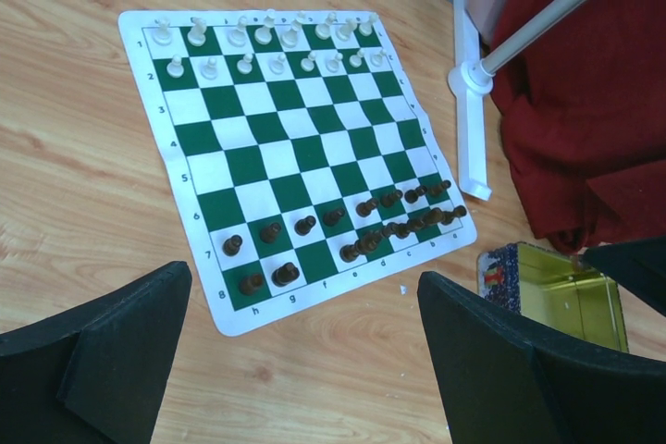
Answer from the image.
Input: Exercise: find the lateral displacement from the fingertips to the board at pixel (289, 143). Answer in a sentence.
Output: The horizontal offset in the image from the tool tip to the board at pixel (289, 143) is 1.9 centimeters left.
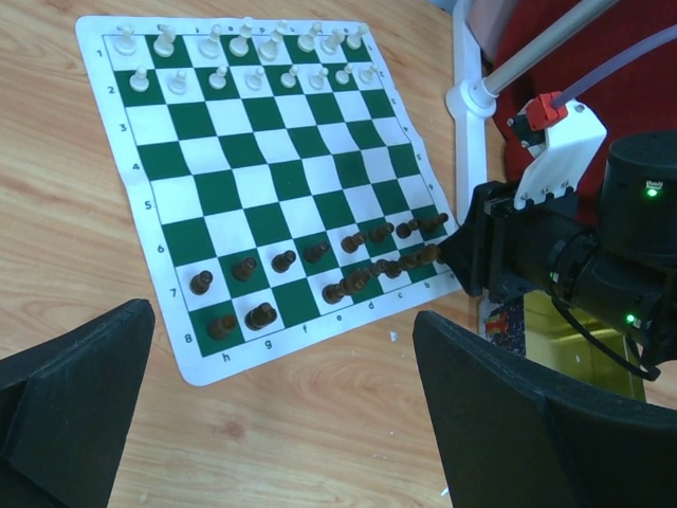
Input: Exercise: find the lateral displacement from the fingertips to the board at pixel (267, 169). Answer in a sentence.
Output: The horizontal offset in the image from the tool tip to the board at pixel (267, 169) is 1.9 centimeters left.
